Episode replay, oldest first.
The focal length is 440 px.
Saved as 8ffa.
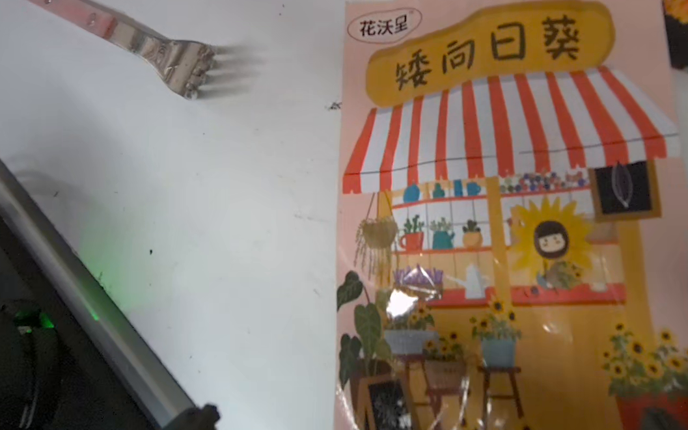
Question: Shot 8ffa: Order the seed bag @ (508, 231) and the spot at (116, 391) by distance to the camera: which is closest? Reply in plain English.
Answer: The seed bag @ (508, 231) and the spot at (116, 391) differ in depth, and the closer of them is the seed bag @ (508, 231).

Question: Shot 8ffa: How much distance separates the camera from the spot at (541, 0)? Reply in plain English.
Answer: The camera is separated from the spot at (541, 0) by 134 mm.

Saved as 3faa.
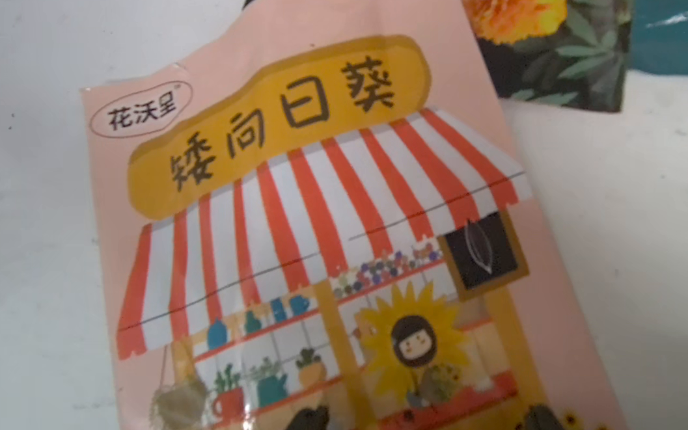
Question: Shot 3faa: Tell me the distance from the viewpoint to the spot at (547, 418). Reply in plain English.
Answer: The camera is separated from the spot at (547, 418) by 87 mm.

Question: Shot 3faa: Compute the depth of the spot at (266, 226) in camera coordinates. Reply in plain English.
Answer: Along the camera's viewing axis, the spot at (266, 226) is 116 mm out.

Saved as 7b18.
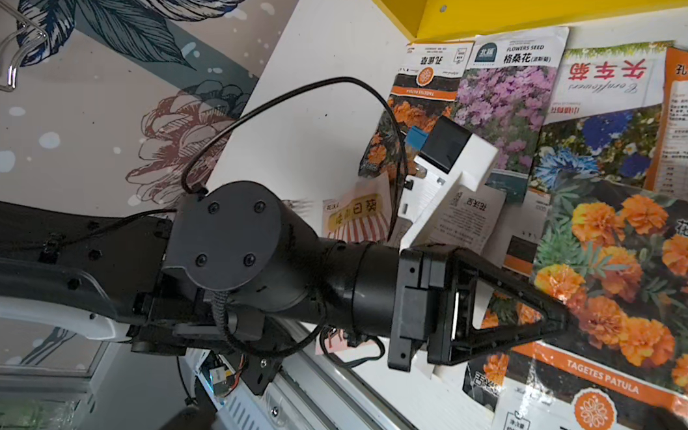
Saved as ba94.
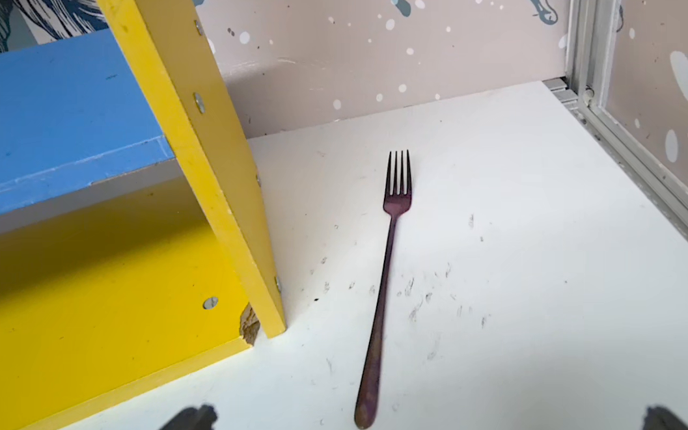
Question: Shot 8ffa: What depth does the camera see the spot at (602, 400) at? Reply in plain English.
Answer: Measured from the camera, the spot at (602, 400) is 114 mm away.

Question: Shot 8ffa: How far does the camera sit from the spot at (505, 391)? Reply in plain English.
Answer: From where the picture was taken, the spot at (505, 391) is about 126 mm away.

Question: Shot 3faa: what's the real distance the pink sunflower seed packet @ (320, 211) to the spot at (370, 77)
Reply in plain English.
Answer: In the real scene, the pink sunflower seed packet @ (320, 211) and the spot at (370, 77) are separated by 34 mm, point to point.

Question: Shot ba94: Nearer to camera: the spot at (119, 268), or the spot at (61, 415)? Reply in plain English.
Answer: Between the spot at (119, 268) and the spot at (61, 415), the one that comes first in depth is the spot at (61, 415).

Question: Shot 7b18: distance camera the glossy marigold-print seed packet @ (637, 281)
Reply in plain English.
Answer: The glossy marigold-print seed packet @ (637, 281) lies at roughly 242 mm from the camera.

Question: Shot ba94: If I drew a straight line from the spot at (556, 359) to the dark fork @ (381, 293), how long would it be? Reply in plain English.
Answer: The distance separating the spot at (556, 359) and the dark fork @ (381, 293) is roughly 115 mm.

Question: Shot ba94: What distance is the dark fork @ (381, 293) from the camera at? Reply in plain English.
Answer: The dark fork @ (381, 293) has a depth from the camera of 299 mm.

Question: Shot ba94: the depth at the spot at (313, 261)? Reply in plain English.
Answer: The spot at (313, 261) appears at a camera distance of 338 mm.

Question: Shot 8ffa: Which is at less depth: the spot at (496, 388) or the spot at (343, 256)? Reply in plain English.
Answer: Of the spot at (496, 388) and the spot at (343, 256), the lower depth value goes to the spot at (496, 388).

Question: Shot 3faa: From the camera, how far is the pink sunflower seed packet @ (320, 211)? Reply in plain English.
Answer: The z-distance from the camera to the pink sunflower seed packet @ (320, 211) is 111 mm.

